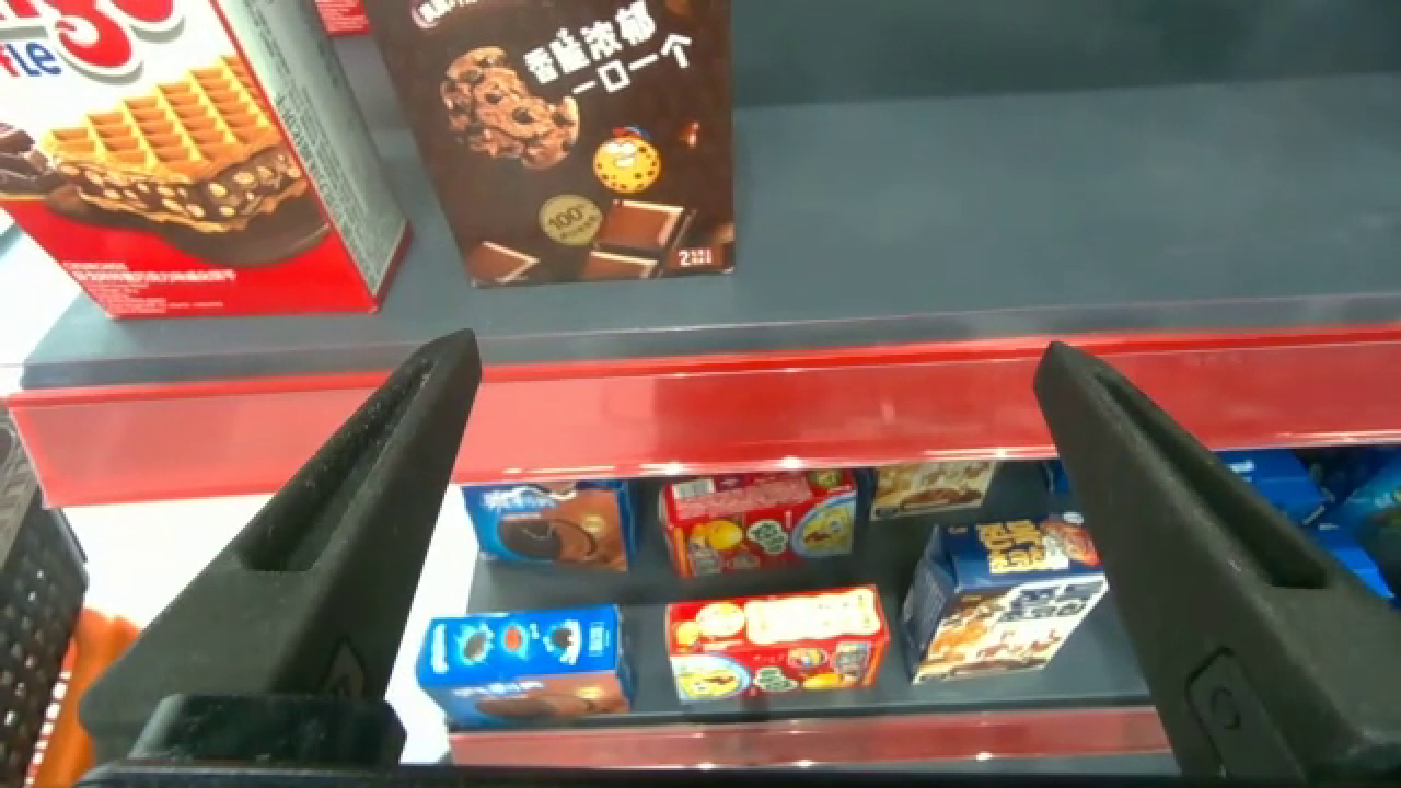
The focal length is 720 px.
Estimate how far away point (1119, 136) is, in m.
0.274
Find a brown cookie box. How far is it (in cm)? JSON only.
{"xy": [581, 132], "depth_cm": 19.3}
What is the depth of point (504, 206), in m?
0.209
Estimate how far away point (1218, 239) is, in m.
0.235
